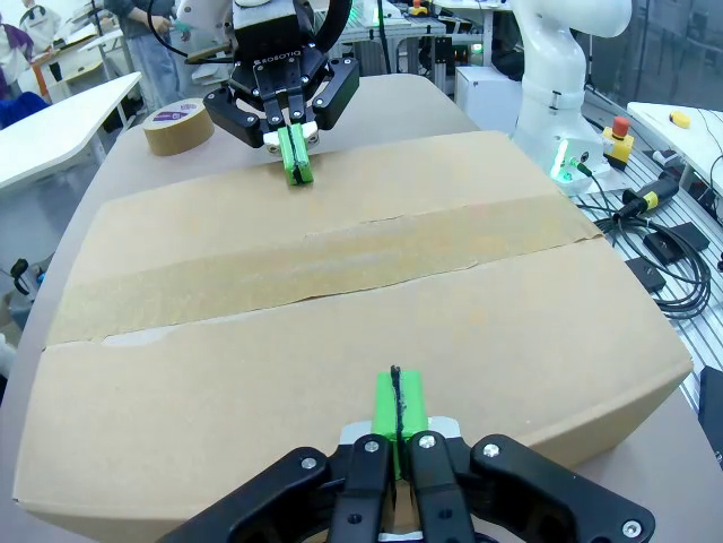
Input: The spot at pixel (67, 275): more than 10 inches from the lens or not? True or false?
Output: True
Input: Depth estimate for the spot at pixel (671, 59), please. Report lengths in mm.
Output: 2172
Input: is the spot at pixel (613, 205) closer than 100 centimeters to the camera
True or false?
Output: True
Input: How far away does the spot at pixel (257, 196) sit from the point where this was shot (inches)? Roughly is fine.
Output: 11
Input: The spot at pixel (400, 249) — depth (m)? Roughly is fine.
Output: 0.22
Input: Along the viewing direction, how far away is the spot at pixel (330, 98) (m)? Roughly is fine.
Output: 0.28
